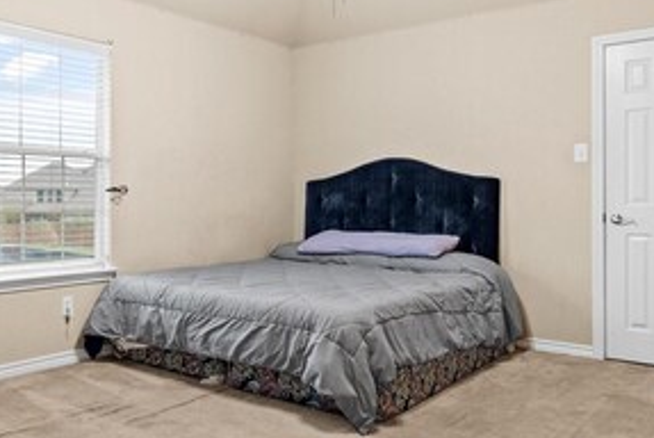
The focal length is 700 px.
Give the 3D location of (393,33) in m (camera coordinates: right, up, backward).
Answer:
(0.46, 1.37, -5.27)

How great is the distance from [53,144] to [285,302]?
1718mm

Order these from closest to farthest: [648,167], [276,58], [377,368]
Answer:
[377,368] < [648,167] < [276,58]

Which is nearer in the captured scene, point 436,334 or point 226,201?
point 436,334

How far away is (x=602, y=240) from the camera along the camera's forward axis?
4579 mm

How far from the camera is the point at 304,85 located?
5.72 meters

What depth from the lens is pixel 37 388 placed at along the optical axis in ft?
11.3

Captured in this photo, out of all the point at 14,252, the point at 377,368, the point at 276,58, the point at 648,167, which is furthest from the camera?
the point at 276,58

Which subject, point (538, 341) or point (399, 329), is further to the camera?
point (538, 341)

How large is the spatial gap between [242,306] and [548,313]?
223cm

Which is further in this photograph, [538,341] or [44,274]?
[538,341]

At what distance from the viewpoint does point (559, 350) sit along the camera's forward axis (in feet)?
15.6

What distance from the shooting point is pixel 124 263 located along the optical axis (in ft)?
14.2

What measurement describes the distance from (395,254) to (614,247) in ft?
4.17

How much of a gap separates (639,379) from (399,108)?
2.31 m

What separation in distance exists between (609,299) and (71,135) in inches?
134

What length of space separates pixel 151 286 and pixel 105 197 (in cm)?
72

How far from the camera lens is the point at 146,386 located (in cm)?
359

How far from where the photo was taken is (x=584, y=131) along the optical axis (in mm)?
4618

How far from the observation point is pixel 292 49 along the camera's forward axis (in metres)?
5.75

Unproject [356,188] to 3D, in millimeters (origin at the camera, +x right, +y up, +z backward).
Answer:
(195, 238, -5408)

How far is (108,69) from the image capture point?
419 centimetres

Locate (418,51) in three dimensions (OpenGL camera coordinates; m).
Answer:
(0.62, 1.21, -5.18)
